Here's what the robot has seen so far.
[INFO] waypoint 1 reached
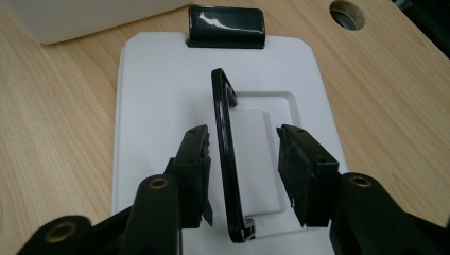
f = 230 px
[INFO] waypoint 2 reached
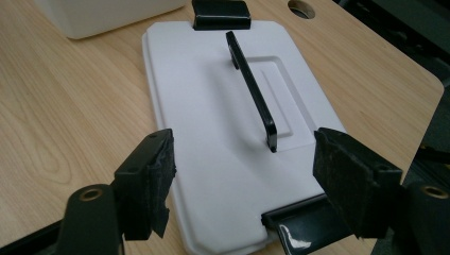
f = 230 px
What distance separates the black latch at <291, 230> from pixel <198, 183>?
approximately 2.9 inches
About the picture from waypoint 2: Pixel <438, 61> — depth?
approximately 63.1 inches
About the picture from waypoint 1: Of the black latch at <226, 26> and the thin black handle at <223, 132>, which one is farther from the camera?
the black latch
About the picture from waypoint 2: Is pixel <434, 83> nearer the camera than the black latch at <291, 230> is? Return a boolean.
false
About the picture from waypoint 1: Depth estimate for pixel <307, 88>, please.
approximately 8.1 inches
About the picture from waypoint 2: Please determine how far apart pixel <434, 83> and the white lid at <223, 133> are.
approximately 15.0 inches
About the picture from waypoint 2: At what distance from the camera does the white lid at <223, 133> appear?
approximately 7.8 inches
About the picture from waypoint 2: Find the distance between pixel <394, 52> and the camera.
approximately 15.0 inches
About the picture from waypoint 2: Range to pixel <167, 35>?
approximately 9.4 inches
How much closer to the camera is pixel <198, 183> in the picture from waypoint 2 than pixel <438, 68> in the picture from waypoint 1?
4.5 inches
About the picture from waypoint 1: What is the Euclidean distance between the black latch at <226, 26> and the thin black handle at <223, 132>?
approximately 4.8 inches
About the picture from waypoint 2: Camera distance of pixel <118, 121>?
approximately 8.3 inches
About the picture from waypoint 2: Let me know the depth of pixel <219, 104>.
approximately 8.4 inches
